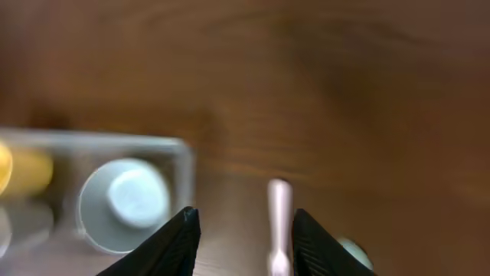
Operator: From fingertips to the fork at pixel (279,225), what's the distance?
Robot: approximately 30.3 centimetres
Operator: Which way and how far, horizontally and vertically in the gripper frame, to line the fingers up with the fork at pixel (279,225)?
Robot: right 5.5 centimetres, down 20.7 centimetres
